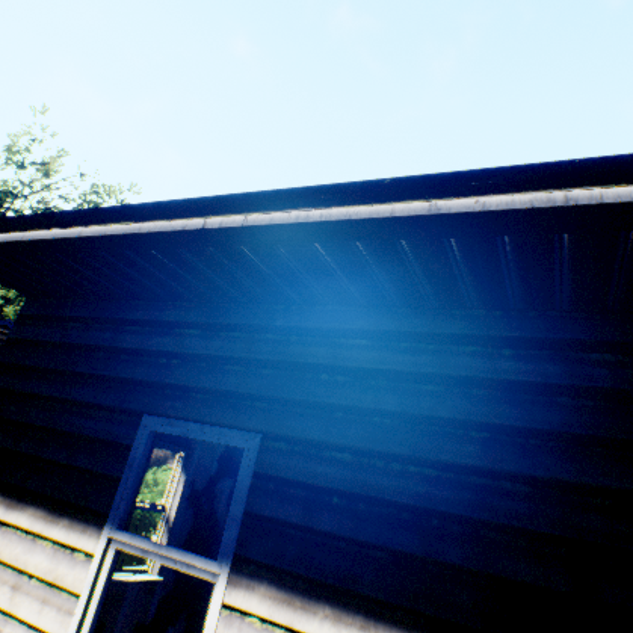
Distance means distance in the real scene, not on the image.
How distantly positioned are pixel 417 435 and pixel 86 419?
8.61ft

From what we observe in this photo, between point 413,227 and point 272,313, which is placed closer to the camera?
point 413,227

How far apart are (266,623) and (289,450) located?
874mm

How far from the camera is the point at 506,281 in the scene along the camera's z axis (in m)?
2.61

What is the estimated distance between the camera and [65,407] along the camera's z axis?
407cm

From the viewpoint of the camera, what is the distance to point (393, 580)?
2638 millimetres

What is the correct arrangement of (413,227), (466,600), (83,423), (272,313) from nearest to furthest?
(413,227)
(466,600)
(272,313)
(83,423)

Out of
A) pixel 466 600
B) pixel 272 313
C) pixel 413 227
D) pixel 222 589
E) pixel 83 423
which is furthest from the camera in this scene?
pixel 83 423

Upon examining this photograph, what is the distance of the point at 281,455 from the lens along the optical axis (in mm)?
3141

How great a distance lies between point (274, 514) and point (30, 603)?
188 cm

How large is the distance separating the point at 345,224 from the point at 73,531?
2.99 meters

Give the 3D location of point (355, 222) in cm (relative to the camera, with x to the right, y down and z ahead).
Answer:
(17, -42, 210)

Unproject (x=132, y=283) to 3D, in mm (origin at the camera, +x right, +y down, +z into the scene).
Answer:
(-1485, -278, 3866)

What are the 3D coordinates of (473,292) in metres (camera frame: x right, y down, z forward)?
(0.91, -0.15, 2.81)

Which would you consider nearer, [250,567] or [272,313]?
[250,567]

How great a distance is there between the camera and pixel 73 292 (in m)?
4.43

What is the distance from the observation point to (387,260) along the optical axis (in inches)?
104

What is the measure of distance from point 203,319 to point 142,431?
92cm

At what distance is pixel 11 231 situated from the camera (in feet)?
10.4

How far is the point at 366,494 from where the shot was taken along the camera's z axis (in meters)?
2.85

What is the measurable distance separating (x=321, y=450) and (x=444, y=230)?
64.6 inches

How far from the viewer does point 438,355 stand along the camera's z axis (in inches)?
117

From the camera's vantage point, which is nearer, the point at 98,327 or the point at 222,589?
the point at 222,589
